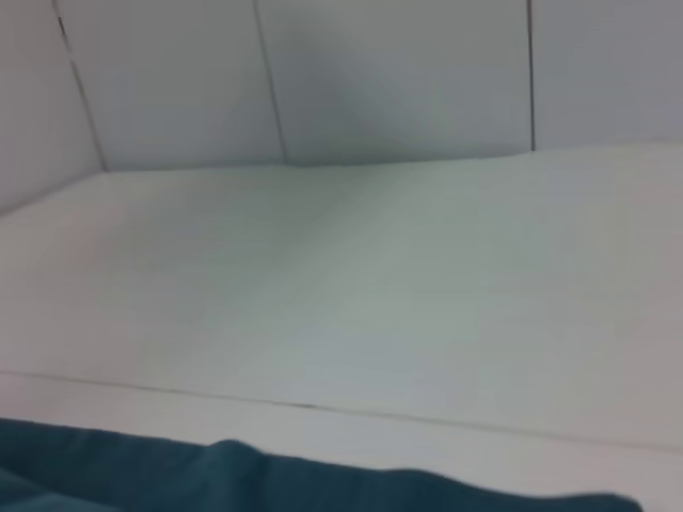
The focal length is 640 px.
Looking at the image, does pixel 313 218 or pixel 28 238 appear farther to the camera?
pixel 28 238

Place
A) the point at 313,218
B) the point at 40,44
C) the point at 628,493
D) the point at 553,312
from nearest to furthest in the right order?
1. the point at 628,493
2. the point at 553,312
3. the point at 313,218
4. the point at 40,44

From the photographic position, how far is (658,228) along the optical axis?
24.35 inches

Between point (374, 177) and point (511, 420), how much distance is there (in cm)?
56.9

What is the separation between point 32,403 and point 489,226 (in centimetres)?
45.6

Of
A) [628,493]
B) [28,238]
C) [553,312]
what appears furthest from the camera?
[28,238]

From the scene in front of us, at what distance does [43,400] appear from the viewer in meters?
0.502

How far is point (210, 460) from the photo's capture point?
1.316ft

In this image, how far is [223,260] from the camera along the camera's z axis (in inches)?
27.93

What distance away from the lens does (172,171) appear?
114.2 cm

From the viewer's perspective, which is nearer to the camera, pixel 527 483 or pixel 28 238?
pixel 527 483

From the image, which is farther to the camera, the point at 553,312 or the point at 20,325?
the point at 20,325

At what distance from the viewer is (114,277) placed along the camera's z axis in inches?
28.03

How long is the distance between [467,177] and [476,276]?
301mm

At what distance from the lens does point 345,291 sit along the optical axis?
594 mm

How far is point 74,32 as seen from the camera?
1.111 meters

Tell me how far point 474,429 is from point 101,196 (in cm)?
83.3

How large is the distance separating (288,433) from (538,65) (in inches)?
24.43

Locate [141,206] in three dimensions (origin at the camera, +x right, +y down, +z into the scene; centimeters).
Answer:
(-30.4, -7.8, 95.8)

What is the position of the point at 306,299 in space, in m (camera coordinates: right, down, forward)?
(-0.038, 0.037, 0.591)

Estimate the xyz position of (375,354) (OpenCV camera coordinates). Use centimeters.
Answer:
(2.1, 7.2, 48.7)

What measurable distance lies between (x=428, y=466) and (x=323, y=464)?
6.1cm

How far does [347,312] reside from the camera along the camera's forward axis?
55.6 cm
